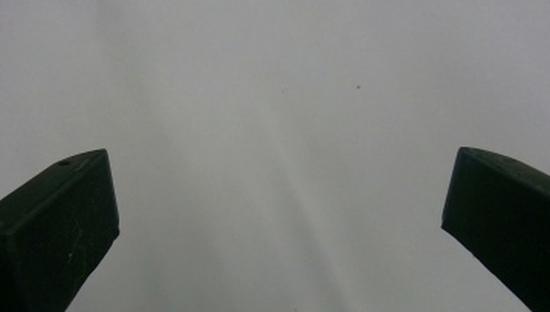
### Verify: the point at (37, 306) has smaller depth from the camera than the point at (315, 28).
Yes.

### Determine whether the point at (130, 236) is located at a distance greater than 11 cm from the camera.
Yes.

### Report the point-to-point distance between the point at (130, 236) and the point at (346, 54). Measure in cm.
19 cm.

